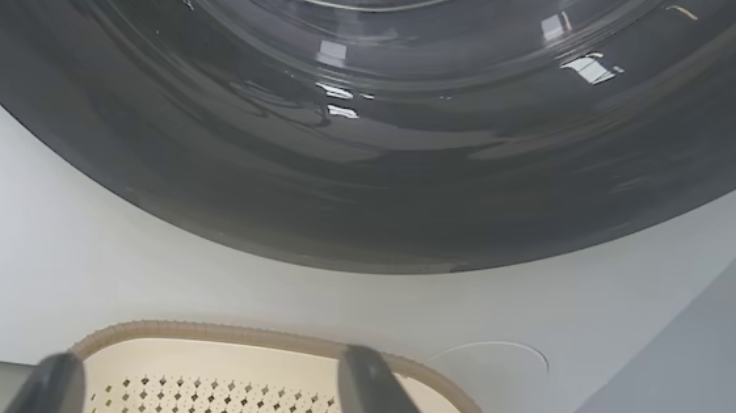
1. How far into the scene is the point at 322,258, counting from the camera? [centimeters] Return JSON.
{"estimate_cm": 34}
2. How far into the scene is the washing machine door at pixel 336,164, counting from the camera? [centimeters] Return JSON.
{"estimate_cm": 31}
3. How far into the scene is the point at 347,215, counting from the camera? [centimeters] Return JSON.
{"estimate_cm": 33}
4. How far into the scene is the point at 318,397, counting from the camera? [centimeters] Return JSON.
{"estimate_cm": 43}
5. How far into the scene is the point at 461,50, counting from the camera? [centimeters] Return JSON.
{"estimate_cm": 33}
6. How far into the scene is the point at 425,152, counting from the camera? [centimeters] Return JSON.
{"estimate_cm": 32}
